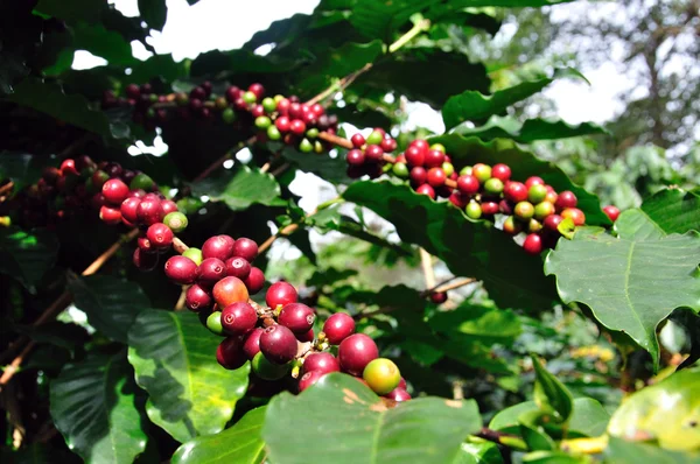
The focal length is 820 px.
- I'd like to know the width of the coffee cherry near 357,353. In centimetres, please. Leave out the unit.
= 1.3
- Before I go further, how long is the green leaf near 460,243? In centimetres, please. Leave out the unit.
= 12.7
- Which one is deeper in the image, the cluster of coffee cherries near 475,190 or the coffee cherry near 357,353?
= cluster of coffee cherries
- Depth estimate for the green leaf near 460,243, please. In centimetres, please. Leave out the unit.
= 44.6
